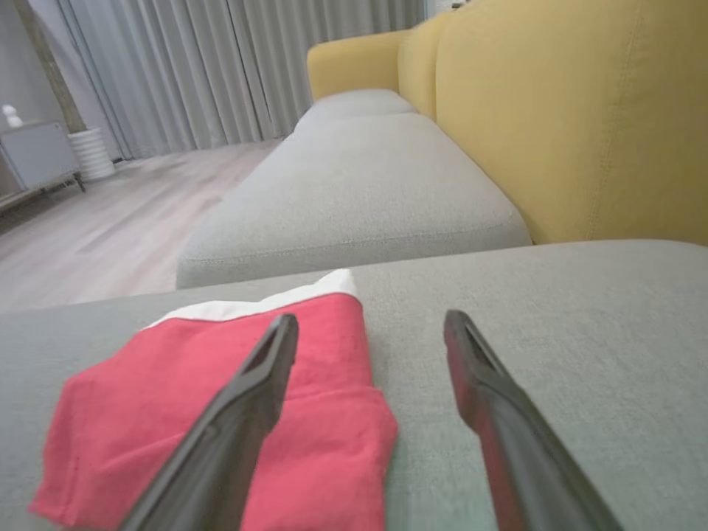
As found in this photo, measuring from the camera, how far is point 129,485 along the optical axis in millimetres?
155

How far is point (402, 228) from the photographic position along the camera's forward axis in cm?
53.0

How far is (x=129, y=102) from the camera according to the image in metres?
3.316

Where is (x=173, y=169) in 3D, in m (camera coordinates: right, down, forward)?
(-1.368, -0.727, 2.865)

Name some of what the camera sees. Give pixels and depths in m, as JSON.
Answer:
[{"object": "folded garment", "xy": [188, 398], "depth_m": 0.184}]

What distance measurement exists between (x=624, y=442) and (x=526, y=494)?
16.0 centimetres

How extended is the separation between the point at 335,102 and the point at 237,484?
7.004 ft

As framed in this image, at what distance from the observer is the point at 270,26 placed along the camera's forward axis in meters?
3.069

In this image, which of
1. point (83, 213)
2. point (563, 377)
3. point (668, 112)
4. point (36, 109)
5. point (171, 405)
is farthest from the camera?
point (36, 109)

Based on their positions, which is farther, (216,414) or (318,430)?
(318,430)

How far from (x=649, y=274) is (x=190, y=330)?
1.220ft

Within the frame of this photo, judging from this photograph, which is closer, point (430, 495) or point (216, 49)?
point (430, 495)

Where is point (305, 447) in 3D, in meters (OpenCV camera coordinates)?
(-0.022, 0.084, 0.162)

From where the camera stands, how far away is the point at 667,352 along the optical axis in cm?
21.5

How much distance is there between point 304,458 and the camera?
0.159 meters

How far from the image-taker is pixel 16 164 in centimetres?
212.4

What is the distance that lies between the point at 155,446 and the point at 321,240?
0.398 metres

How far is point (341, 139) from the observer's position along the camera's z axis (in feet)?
3.397
